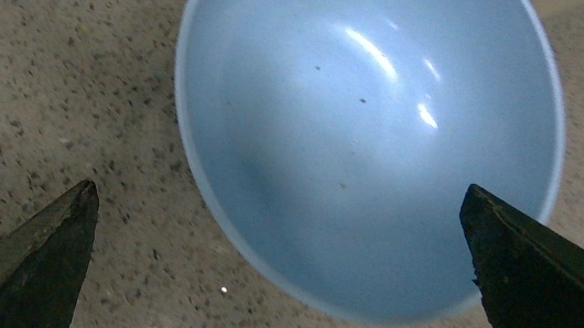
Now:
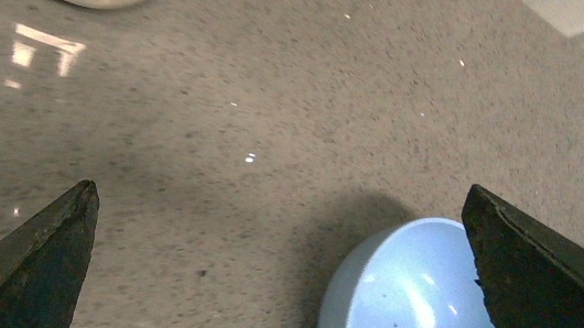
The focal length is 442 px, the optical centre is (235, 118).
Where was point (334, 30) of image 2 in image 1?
out of view
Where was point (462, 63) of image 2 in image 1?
out of view
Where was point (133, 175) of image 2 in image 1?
hidden
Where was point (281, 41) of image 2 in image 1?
out of view
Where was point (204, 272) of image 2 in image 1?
out of view
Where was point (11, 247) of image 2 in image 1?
on the gripper
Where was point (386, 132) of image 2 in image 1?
out of view
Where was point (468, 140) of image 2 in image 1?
out of view
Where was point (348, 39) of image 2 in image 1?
out of view
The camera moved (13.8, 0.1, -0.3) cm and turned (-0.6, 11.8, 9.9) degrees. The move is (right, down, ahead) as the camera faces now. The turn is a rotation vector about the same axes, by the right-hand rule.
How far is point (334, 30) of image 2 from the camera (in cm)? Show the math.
Same point in image 1: out of view, so can't triangulate
Depth ~ 31.9 cm
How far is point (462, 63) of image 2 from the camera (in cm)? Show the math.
Same point in image 1: out of view, so can't triangulate
Depth ~ 38.1 cm
